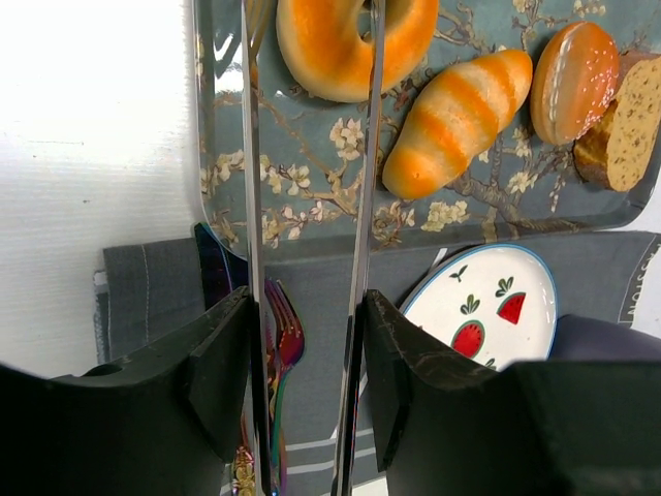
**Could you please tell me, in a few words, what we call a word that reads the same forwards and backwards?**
A palindrome

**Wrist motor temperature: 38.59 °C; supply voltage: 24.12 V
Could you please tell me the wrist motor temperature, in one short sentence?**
The wrist motor temperature is 38.59 °C.

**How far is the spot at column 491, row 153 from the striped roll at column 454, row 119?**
About 84 mm

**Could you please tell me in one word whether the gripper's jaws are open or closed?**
Open

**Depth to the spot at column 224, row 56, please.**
About 212 mm

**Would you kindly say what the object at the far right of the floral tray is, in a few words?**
A piece of bread

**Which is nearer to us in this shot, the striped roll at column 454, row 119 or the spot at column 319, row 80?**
The spot at column 319, row 80

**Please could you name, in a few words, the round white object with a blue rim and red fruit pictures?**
A plate

